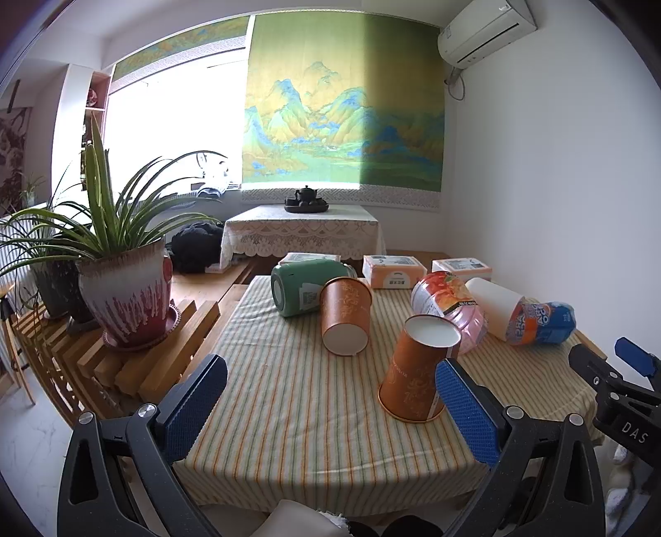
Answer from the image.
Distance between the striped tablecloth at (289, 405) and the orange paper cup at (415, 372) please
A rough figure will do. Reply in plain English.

Just about 125 millimetres.

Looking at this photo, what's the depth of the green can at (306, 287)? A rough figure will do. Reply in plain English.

The depth is 353 millimetres.

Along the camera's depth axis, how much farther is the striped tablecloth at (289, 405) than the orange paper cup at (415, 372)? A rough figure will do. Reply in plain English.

31 millimetres.

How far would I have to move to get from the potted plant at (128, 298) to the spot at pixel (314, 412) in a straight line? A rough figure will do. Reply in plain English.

Somewhere around 269 millimetres.

